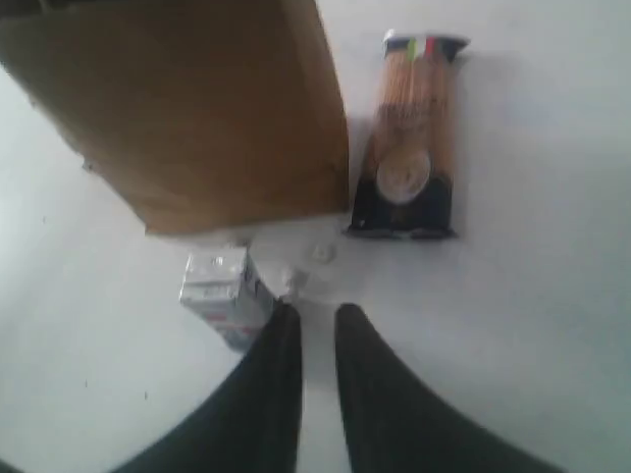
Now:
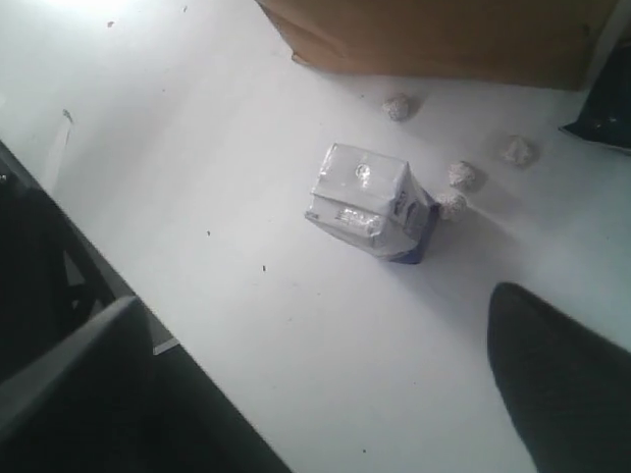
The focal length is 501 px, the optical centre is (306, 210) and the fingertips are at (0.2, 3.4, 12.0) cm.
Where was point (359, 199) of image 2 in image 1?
[219, 277]
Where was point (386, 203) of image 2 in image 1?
[238, 274]
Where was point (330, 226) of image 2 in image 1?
[200, 304]
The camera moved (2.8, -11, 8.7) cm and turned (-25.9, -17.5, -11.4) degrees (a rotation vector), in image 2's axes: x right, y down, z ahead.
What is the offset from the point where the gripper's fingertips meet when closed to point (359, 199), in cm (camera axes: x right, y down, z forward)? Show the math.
In image 1: (219, 277)
Lens distortion: small
Without the rotation = (219, 277) rotated by (25.9, 17.5, 11.4) degrees = (386, 41)
Shift in y = 41 - 199 = -158 px
Pixels from centre = 41 - 210 = -169 px
Depth = (focal length × move down - pixels from centre × move ahead) / shift = (501 × (-11) - (-169) × 8.7) / (-158) = (-5511 - (-1470.3)) / (-158) = -4040.7 / (-158) = 25.6 cm
Right of the camera = (x - centre x) × depth / focal length = (359 - 306) × 25.6 / 501 = 2.7 cm
Down from the camera = (y - centre y) × depth / focal length = (199 - 210) × 25.6 / 501 = -0.6 cm
From the fingertips = (right, down, depth) - fingertips = (2.7, -0.6, 25.6) - (0.2, 3.4, 12.0) = (2.5, -4.0, 13.6) cm
Would closing now pinch that exact spot? no
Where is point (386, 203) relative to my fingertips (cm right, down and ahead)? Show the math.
In image 1: (238, 274)
Lens distortion: small
Without the rotation = (238, 274) rotated by (25.9, 17.5, 11.4) degrees = (406, 41)
Shift in y = 41 - 203 = -162 px
Pixels from centre = 41 - 210 = -169 px
Depth = (focal length × move down - pixels from centre × move ahead) / shift = (501 × (-11) - (-169) × 8.7) / (-162) = (-5511 - (-1470.3)) / (-162) = -4040.7 / (-162) = 24.9 cm
Right of the camera = (x - centre x) × depth / focal length = (386 - 306) × 24.9 / 501 = 4.0 cm
Down from the camera = (y - centre y) × depth / focal length = (203 - 210) × 24.9 / 501 = -0.3 cm
From the fingertips = (right, down, depth) - fingertips = (4.0, -0.3, 24.9) - (0.2, 3.4, 12.0) = (3.8, -3.7, 12.9) cm
Would closing now pinch that exact spot? no
